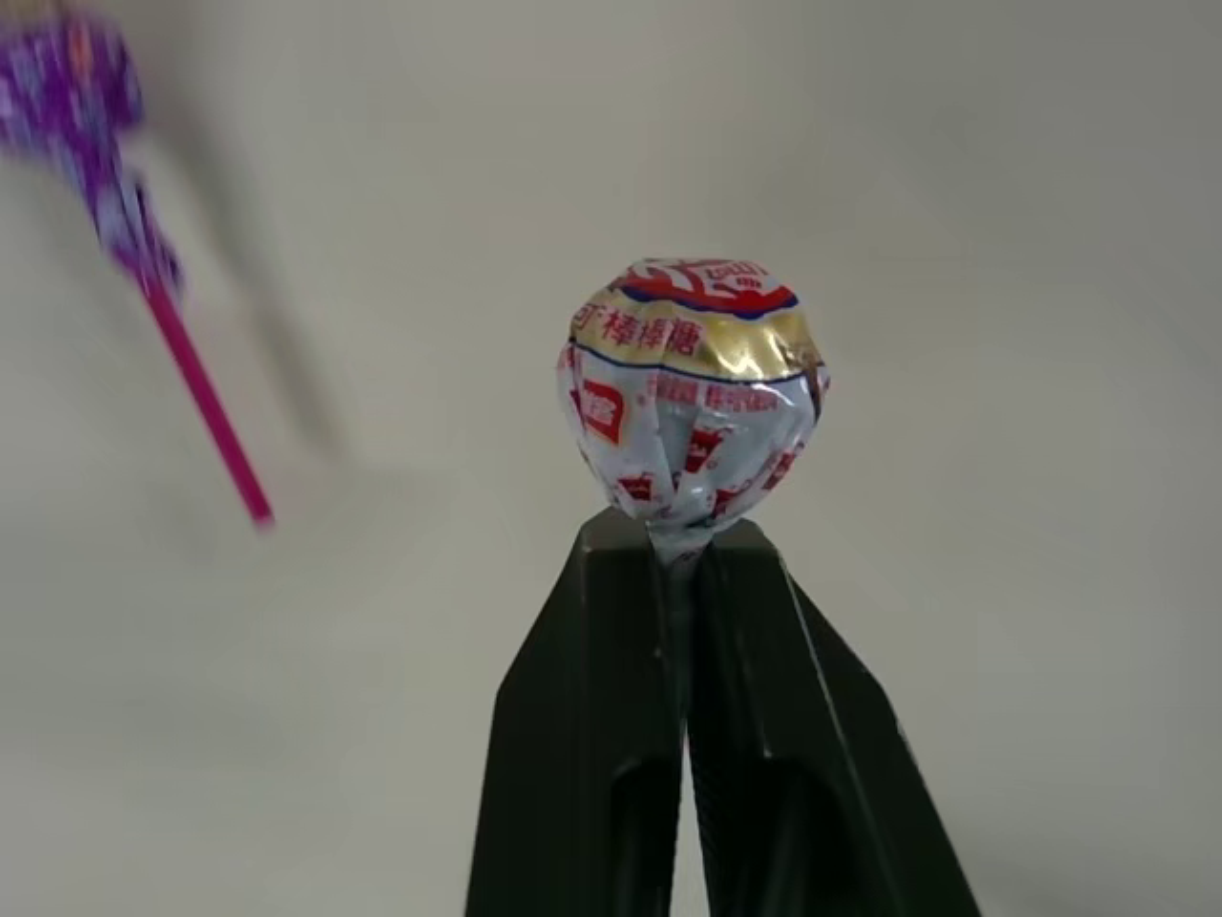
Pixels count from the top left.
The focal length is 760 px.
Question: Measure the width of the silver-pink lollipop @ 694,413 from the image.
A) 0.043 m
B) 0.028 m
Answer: B)

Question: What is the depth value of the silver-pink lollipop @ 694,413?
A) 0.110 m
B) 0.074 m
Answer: B)

